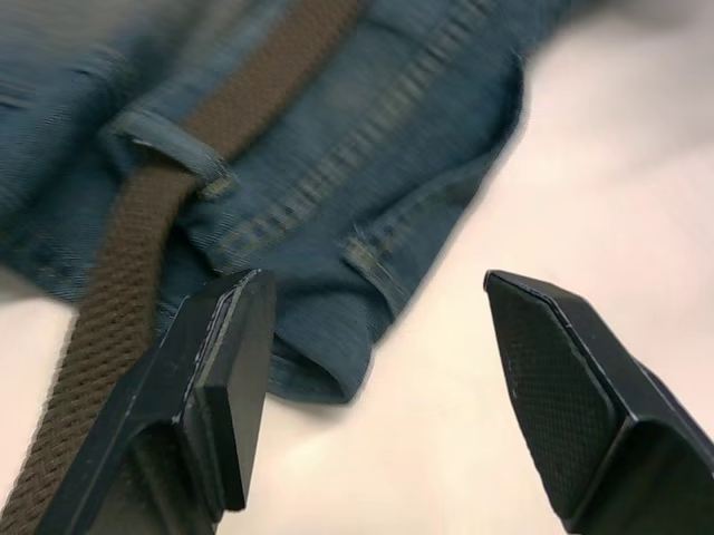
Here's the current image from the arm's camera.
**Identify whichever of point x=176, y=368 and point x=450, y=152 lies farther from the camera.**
Point x=450, y=152.

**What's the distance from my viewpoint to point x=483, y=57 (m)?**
0.236 m.

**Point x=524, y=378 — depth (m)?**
0.082 m.

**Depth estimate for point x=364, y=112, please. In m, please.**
0.215 m.

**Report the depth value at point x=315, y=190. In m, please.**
0.197 m.

